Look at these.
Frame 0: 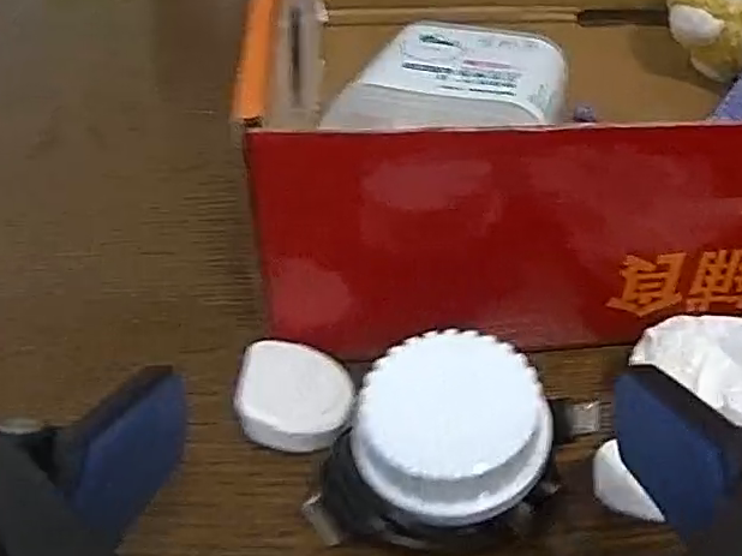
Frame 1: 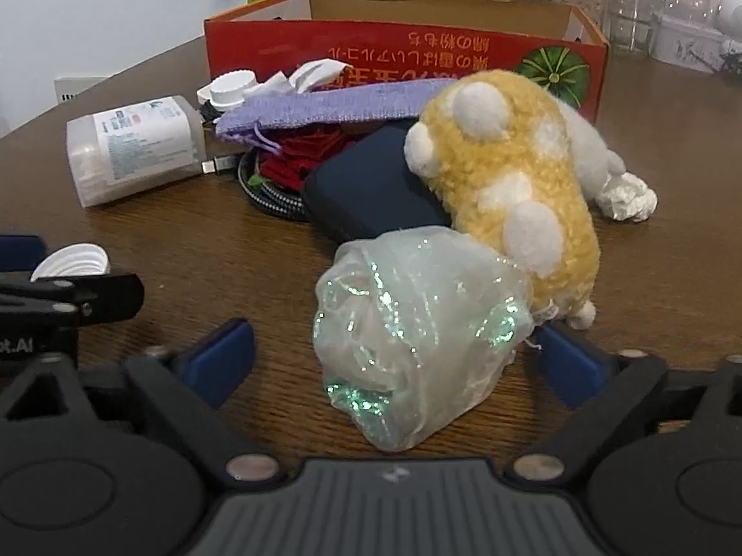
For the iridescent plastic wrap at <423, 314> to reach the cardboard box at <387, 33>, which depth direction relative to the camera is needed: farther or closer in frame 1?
farther

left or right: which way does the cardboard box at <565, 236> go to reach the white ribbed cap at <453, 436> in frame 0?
left

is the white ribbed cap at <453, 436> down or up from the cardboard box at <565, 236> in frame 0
down

